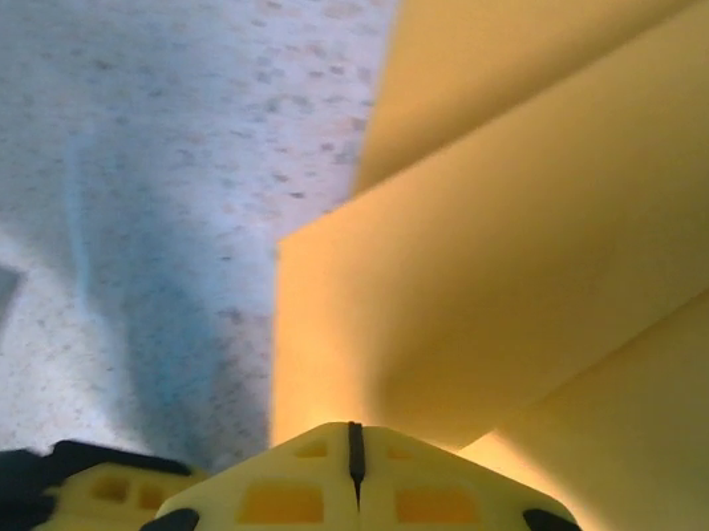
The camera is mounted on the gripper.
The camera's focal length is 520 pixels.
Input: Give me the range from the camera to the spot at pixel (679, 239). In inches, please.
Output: ~2.7 inches
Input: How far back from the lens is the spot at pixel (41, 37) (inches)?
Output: ~7.2 inches
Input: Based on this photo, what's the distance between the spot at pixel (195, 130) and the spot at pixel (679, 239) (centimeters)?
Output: ~11.4 centimeters
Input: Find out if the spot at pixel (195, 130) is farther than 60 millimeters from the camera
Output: Yes
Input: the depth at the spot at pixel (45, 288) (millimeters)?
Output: ~232 millimeters
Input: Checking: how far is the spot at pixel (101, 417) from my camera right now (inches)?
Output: ~8.8 inches
